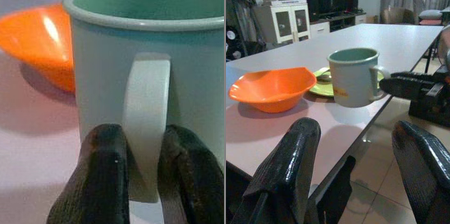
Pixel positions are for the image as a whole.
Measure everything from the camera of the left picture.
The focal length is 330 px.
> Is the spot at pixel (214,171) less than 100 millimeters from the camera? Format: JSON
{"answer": true}
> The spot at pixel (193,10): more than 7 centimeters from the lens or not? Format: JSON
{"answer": true}
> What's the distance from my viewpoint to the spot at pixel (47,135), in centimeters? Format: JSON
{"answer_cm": 25.9}
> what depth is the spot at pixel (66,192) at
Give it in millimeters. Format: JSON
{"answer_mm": 68}
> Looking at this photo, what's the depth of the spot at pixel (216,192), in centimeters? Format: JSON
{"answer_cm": 6.4}
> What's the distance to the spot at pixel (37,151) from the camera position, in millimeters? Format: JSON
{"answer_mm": 242}
